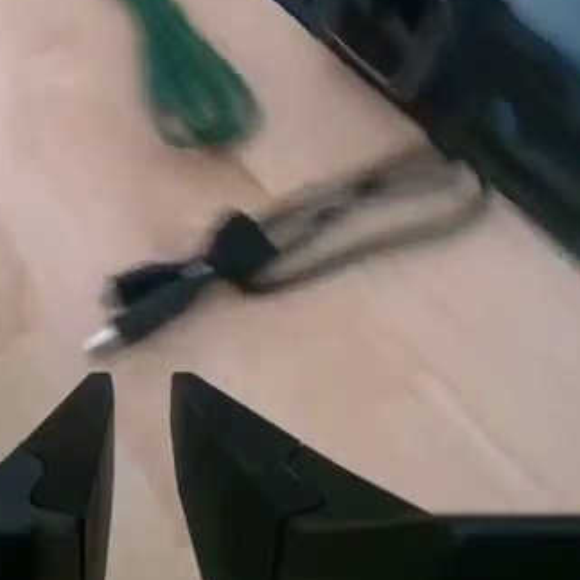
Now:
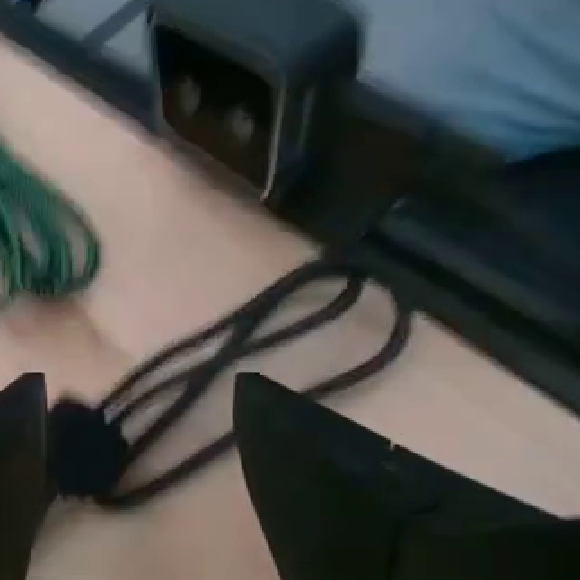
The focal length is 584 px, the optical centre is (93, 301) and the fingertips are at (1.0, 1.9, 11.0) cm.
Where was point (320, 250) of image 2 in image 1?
[431, 138]
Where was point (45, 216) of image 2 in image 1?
[220, 86]
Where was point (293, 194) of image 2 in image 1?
[425, 97]
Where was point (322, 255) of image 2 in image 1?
[431, 142]
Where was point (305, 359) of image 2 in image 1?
[402, 215]
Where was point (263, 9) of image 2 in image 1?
out of view
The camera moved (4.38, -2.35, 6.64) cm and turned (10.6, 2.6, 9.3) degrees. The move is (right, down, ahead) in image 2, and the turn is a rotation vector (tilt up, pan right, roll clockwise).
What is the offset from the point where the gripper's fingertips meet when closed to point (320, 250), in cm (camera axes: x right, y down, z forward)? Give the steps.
In image 1: (431, 138)
Lens distortion: too large to triangulate
Depth ~ 15.9 cm
Right of the camera = (x - centre x) * depth / focal length = (320 - 93) * 15.9 / 584 = 6.2 cm
Down from the camera = (y - centre y) * depth / focal length = (250 - 301) * 15.9 / 584 = -1.4 cm
From the fingertips = (right, down, depth) - fingertips = (6.2, -1.4, 15.9) - (1.0, 1.9, 11.0) = (5.2, -3.3, 4.9) cm
Between the fingers? no
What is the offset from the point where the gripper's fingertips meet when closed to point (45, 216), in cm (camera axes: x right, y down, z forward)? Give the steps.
In image 1: (220, 86)
Lens distortion: small
Corrected for the turn = (220, 86) rotated by (-10.6, -2.6, -9.3) degrees = (161, 189)
Disparity in x = 161 - 45 = 116 px
Pixels from centre = 161 - 93 = 68 px
Depth = (focal length * move right - pixels from centre * move ahead) / disparity = (584 * 4.38 - 68 * 6.64) / 116 = (2557.92 - 451.52) / 116 = 2106.4 / 116 = 18.2 cm
Right of the camera = (x - centre x) * depth / focal length = (45 - 93) * 18.2 / 584 = -1.5 cm
Down from the camera = (y - centre y) * depth / focal length = (216 - 301) * 18.2 / 584 = -2.6 cm
From the fingertips = (right, down, depth) - fingertips = (-1.5, -2.6, 18.2) - (1.0, 1.9, 11.0) = (-2.5, -4.5, 7.2) cm
Between the fingers? no
